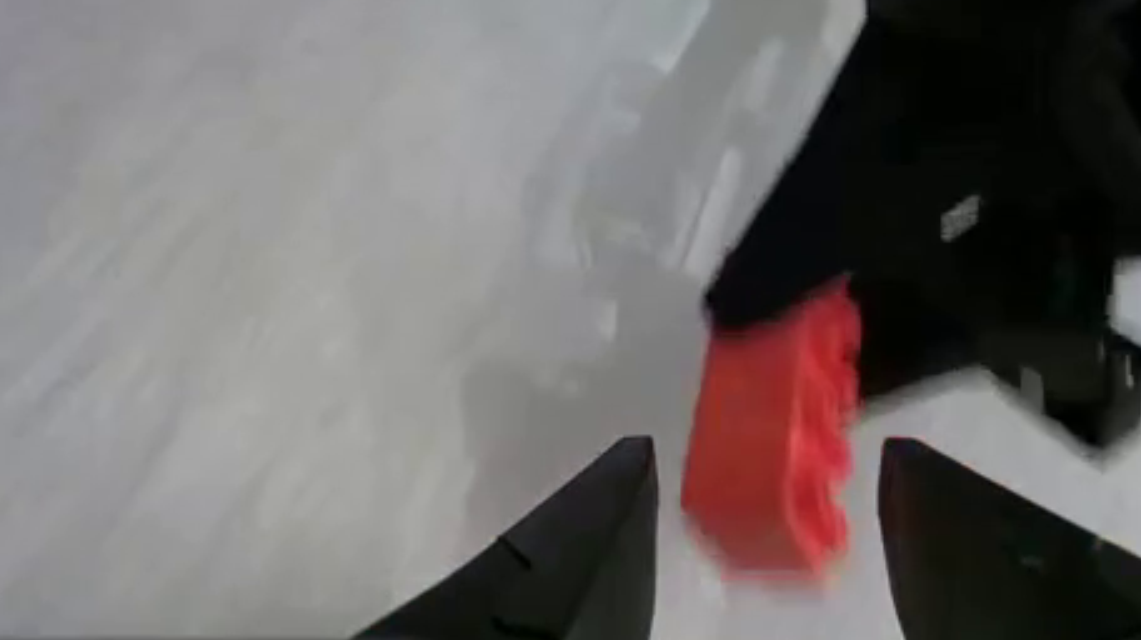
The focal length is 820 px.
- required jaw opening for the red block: 29 millimetres
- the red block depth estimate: 152 millimetres
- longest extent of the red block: 48 millimetres
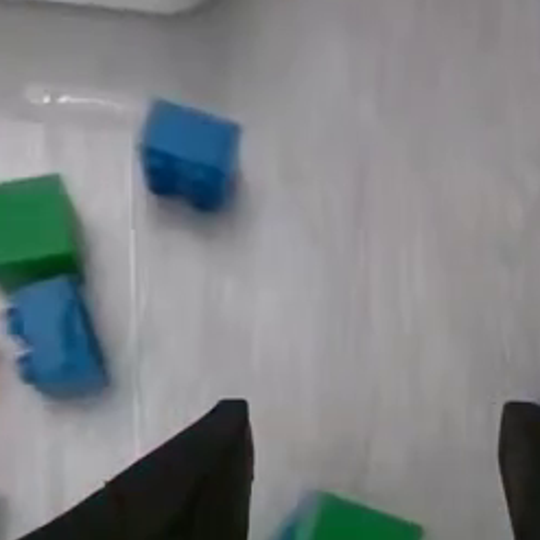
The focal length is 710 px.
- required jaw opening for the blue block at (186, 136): 33 millimetres
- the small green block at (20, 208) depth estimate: 228 millimetres
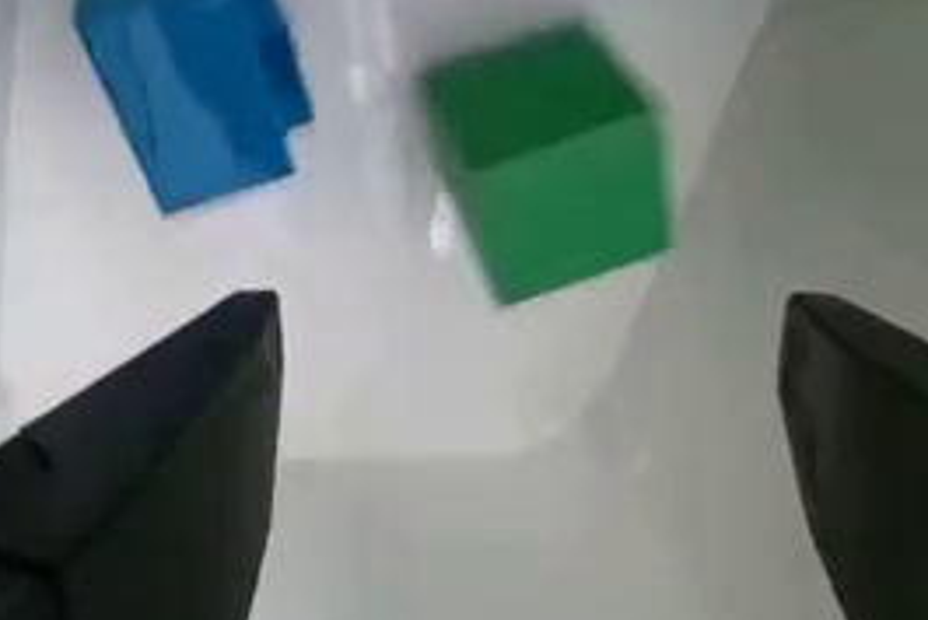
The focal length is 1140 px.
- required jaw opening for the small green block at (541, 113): 33 millimetres
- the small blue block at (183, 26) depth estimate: 141 millimetres
